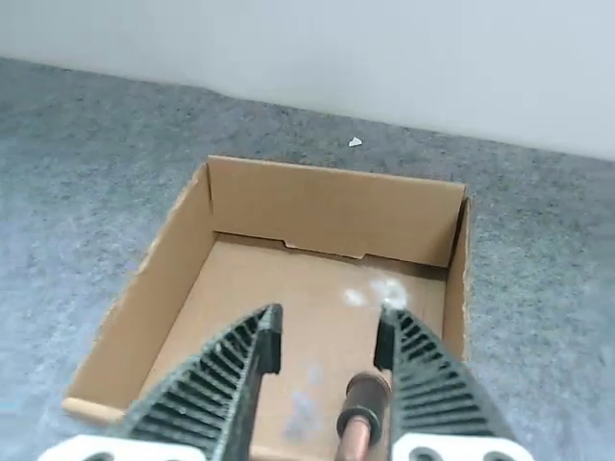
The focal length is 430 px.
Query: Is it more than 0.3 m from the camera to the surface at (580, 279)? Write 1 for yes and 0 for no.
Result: 0
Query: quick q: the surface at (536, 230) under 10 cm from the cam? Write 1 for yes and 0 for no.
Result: 0
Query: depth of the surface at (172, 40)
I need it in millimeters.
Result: 386 mm
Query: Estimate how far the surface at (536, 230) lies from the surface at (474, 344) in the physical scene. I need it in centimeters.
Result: 9.4 cm
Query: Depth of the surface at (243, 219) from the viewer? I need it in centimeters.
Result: 27.1 cm
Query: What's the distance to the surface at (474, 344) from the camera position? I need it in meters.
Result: 0.229 m
